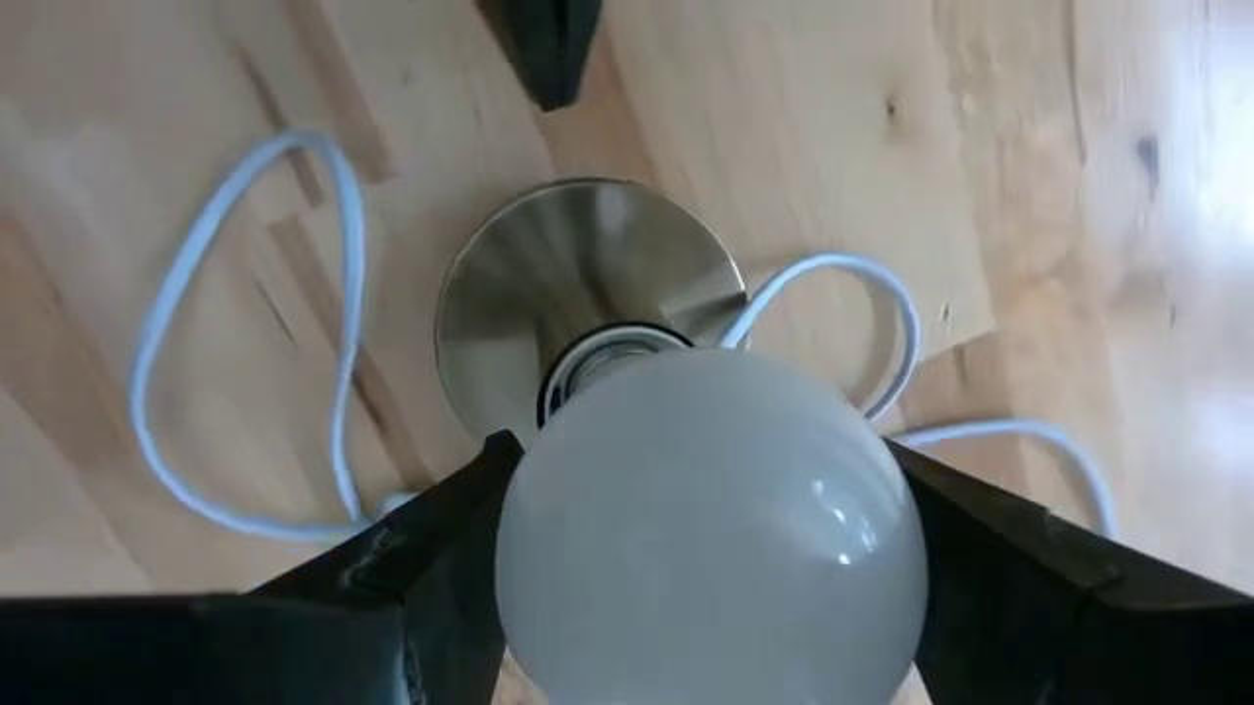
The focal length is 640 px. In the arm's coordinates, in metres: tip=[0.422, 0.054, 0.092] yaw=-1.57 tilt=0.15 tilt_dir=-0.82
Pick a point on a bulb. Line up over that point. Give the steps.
Bulb: pixel (712, 566)
Going straight down, the gripper lands at: (695, 462)
Offset right in the image ≈ -0.005 m, ignoring height (the point only appears right of the landing spot because of the viewpoint)
Offset up in the image ≈ 0.004 m
Image right, in the arm's axes = (cos(yaw), sin(yaw)) = (cos(-1.57), sin(-1.57)) = (0.001, -1.000)
Image up, in the arm's axes = (-sin(yaw), cos(yaw)) = (1.000, 0.001)
Move = offset right × image right + offset up × image up = -0.005 × (0.001, -1.000) + 0.004 × (1.000, 0.001) = (0.004, 0.005) m
Target = tip + move = (0.422, 0.054) + (0.004, 0.005) = (0.426, 0.059) m
Distance to move = √(0.004² + 0.005²) = 0.006 m
Lined up before the move (within 0.02 m)? 0.006 < 0.02, so yes
